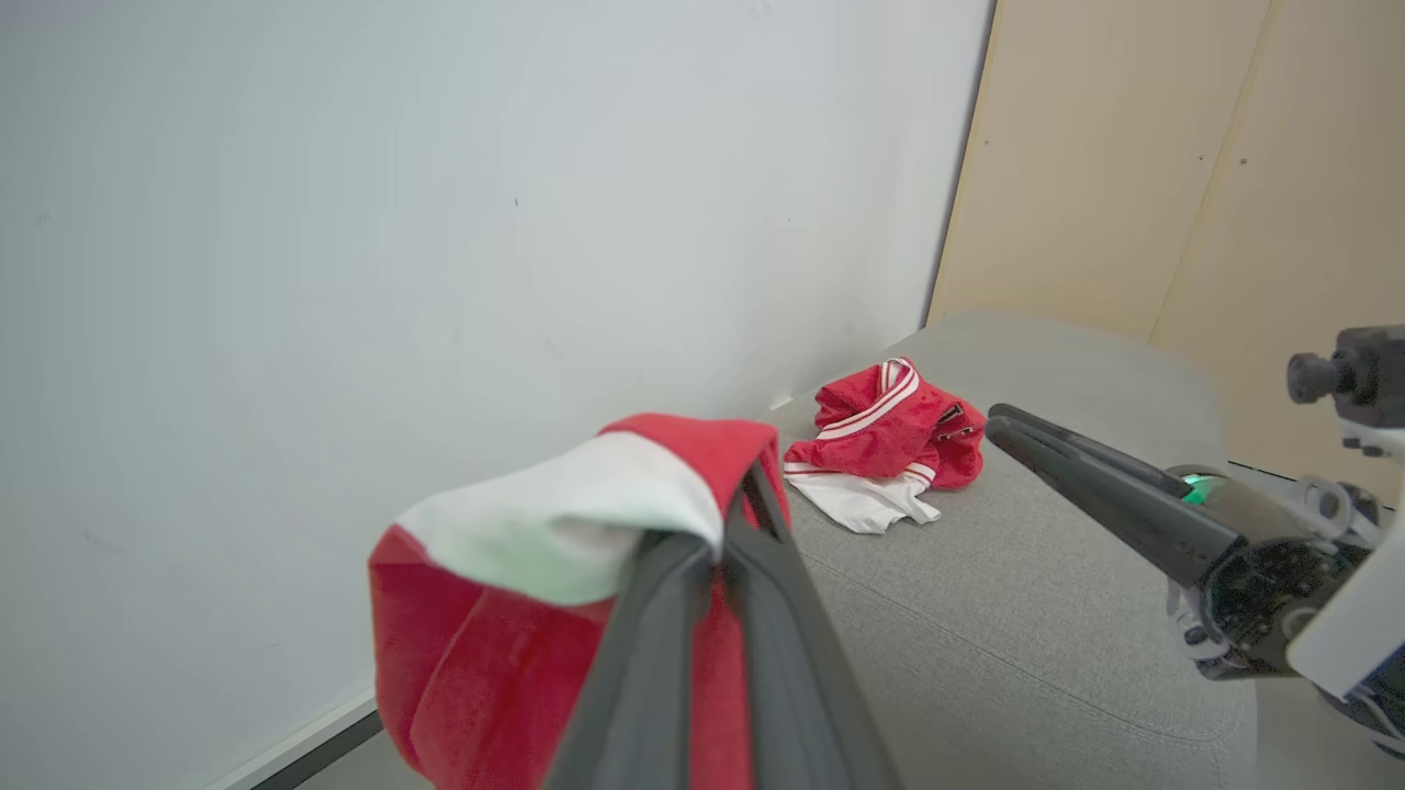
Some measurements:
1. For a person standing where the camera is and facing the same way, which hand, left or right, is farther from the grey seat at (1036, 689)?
left
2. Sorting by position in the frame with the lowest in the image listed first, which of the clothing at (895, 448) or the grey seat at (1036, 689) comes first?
the grey seat
